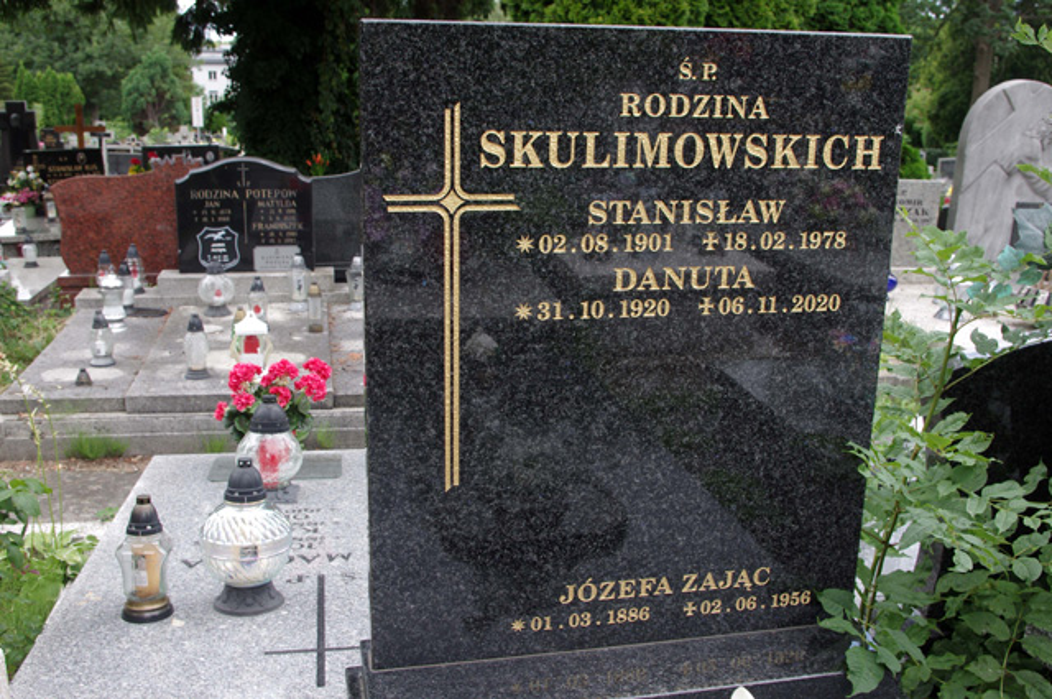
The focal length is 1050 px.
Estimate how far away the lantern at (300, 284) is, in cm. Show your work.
Endpoints: (298, 251), (297, 311)
Real span ≈ 32.8 cm
Span in pixels = sqrt((298 - 297)^2 + (311 - 251)^2) = 60 px
Depth = focal length * real span / span in pixels = 1050 * 32.8 / 60 = 574.0 cm
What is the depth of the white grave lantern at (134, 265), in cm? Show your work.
Endpoints: (129, 244), (143, 292)
Real span ≈ 28.3 cm
Span in pixels = sqrt((143 - 129)^2 + (292 - 244)^2) = 50 px
Depth = focal length * real span / span in pixels = 1050 * 28.3 / 50 = 594.3 cm
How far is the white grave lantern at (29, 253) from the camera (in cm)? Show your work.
Endpoints: (27, 235), (31, 268)
Real span ≈ 23.6 cm
Span in pixels = sqrt((31 - 27)^2 + (268 - 235)^2) = 33 px
Depth = focal length * real span / span in pixels = 1050 * 23.6 / 33 = 750.9 cm
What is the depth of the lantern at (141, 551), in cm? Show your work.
Endpoints: (142, 494), (145, 623)
Real span ≈ 25.1 cm
Span in pixels = sqrt((145 - 142)^2 + (623 - 494)^2) = 129 px
Depth = focal length * real span / span in pixels = 1050 * 25.1 / 129 = 204.3 cm
